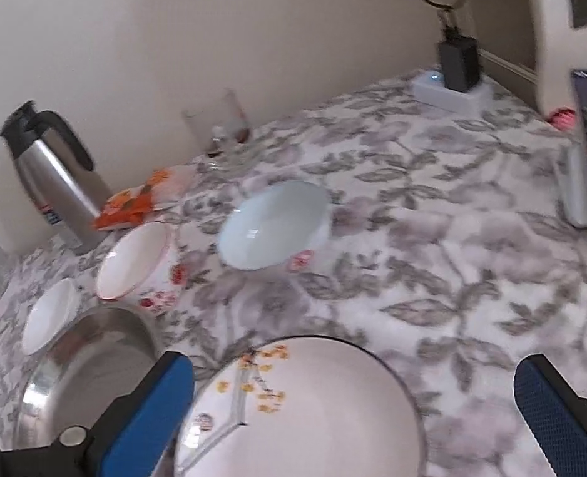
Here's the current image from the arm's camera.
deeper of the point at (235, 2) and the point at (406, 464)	point at (235, 2)
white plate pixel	(299, 456)
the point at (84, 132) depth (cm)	65.0
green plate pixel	Can't see any green plate.
